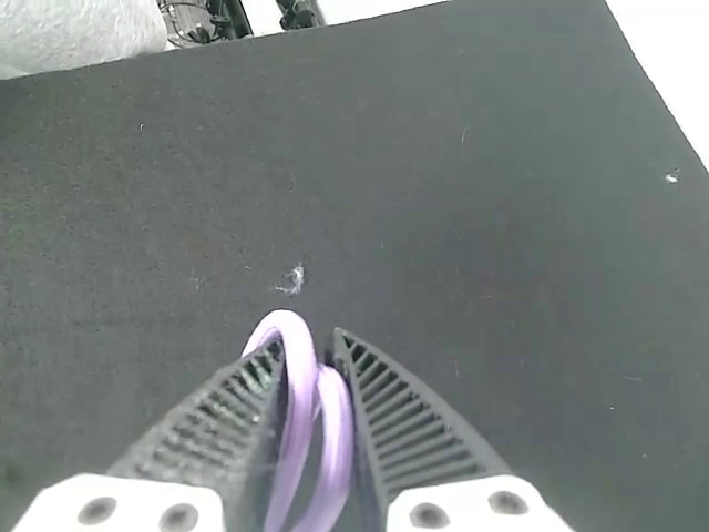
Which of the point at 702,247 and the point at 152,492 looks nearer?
the point at 152,492

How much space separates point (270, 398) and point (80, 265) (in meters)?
0.221

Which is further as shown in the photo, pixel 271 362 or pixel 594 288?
pixel 594 288

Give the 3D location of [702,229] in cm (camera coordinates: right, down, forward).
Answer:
(21.4, -1.9, 30.3)

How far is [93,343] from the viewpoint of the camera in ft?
0.888

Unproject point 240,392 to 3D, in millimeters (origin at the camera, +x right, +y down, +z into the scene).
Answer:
(-22, 28, 106)

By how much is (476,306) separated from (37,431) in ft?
0.794

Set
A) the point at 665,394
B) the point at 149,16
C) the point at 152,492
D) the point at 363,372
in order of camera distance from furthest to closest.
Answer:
the point at 149,16
the point at 665,394
the point at 363,372
the point at 152,492

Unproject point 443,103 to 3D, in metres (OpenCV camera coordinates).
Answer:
(0.061, -0.100, 0.317)

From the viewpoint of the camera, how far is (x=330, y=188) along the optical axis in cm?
29.9

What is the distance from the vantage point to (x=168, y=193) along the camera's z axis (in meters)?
0.294

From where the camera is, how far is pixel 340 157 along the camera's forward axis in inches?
11.99

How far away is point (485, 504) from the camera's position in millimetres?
76

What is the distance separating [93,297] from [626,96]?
34.6cm

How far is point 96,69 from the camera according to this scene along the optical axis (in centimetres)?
31.2

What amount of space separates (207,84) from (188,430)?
0.267 meters

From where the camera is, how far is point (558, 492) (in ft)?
0.858

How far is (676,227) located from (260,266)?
0.248m

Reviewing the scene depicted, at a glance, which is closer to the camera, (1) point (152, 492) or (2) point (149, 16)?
(1) point (152, 492)

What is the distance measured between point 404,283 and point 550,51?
0.609 feet

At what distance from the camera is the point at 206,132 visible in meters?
0.305

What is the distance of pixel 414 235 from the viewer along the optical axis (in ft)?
0.965

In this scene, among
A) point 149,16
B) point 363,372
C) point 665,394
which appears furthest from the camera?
point 149,16
